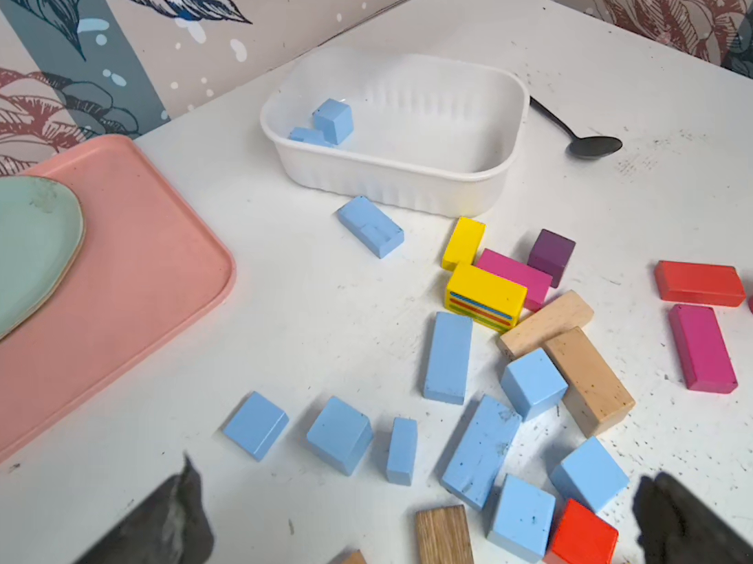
Query: vertical distance from gripper axis to the red block @ [582, 543] (gripper frame)? In mm, please.
Result: 169 millimeters down
Query: Side offset from my fingertips to the white tub @ [394, 182]? In mm, please.
Result: 18 millimeters to the left
Query: How far do I shift left or right to line up with the pink tray @ [100, 312]? In mm, please.
Result: 254 millimeters to the left
Query: Give the lateral move that would center the gripper on the red block @ [582, 543]. In mm, please.
Result: 91 millimeters to the right
Query: Would the hand remain short of the red block @ [582, 543] following a 55 millimeters forward move along its axis?
Result: yes
